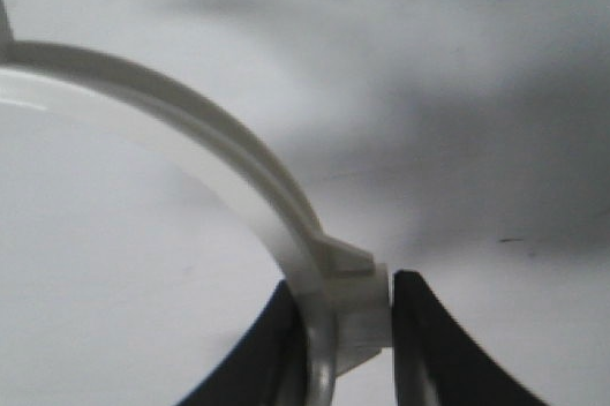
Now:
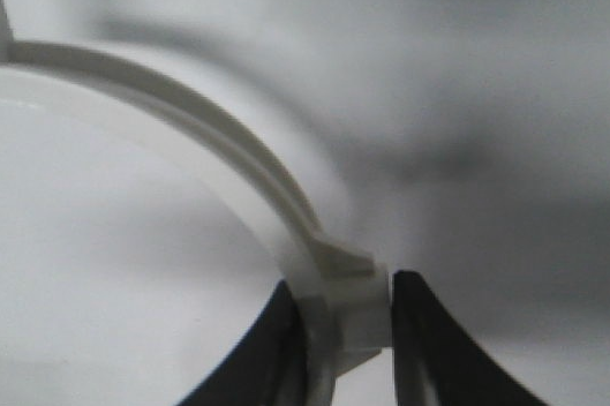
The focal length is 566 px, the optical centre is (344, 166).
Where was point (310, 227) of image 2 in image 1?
moved
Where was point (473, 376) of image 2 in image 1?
on the gripper
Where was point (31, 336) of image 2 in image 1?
out of view
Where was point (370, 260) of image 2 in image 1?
moved
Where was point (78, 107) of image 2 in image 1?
moved
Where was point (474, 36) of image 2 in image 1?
out of view
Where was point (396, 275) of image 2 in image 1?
on the gripper
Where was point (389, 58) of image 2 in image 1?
out of view
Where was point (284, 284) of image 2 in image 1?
on the gripper
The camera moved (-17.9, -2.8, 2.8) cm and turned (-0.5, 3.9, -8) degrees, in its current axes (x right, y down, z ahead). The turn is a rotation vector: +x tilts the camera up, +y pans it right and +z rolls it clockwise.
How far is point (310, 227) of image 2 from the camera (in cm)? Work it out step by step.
Match in image 1: it moved, so can't triangulate
Depth by eye ~ 10.9 cm
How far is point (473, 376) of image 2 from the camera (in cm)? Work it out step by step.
Match in image 1: it moves with the camera, so can't triangulate
Depth by eye ~ 7.7 cm
